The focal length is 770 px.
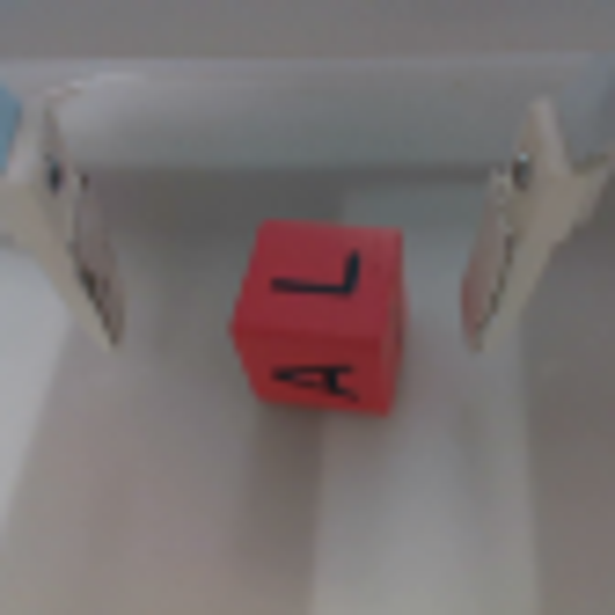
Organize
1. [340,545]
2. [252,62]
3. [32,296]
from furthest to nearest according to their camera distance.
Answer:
[252,62] → [32,296] → [340,545]

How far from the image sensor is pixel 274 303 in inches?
6.68

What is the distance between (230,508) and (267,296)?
0.177 ft

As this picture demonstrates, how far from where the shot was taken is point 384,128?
25.6 centimetres

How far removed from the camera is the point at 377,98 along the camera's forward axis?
0.868 ft

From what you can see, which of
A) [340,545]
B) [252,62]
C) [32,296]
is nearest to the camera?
[340,545]

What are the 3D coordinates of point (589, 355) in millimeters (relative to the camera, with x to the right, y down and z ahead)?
(71, 12, 200)

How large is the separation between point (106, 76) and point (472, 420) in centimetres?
18.4

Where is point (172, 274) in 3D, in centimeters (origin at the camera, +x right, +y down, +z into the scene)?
(-4.2, -1.0, 22.8)

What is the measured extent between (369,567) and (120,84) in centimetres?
19.3

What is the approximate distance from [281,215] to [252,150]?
32 millimetres

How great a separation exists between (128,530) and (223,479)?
0.082 feet

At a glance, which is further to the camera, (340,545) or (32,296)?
(32,296)

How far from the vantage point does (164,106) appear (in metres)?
0.272

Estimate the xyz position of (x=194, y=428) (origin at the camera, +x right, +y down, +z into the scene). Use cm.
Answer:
(-3.1, 3.1, 19.9)

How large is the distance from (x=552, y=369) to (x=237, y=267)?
0.093 meters

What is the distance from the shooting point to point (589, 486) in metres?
0.180

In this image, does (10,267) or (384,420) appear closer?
(384,420)

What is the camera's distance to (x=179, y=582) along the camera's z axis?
0.579ft

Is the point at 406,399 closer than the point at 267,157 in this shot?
Yes

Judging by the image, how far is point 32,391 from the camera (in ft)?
0.690

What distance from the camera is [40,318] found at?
22.4 centimetres

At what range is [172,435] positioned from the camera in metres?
0.199
